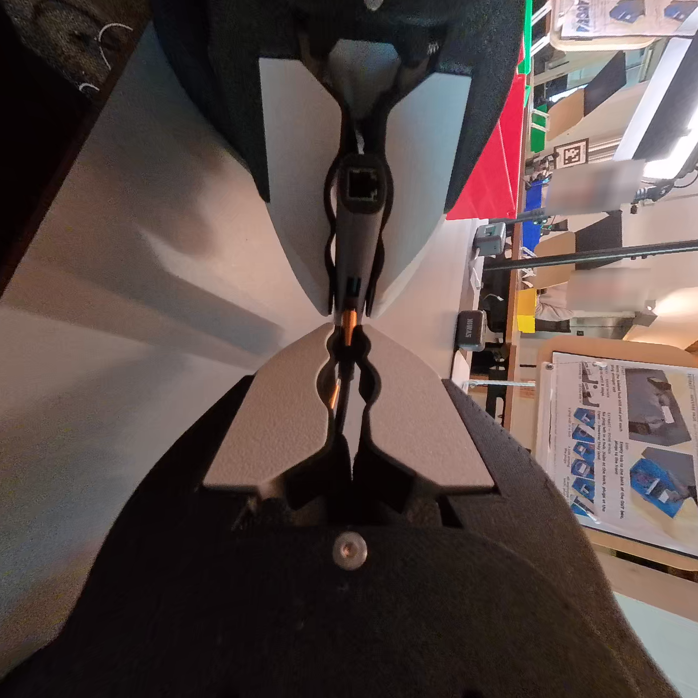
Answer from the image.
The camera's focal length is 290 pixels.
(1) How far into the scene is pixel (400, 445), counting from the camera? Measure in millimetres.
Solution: Approx. 73 mm.
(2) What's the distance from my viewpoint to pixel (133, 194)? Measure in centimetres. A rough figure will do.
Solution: Approx. 12 cm.
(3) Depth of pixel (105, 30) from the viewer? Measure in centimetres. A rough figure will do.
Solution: Approx. 69 cm.
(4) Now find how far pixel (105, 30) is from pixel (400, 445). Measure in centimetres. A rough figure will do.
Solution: Approx. 115 cm.
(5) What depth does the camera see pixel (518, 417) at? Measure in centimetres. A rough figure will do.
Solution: Approx. 279 cm.
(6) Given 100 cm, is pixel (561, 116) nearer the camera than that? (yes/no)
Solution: No.
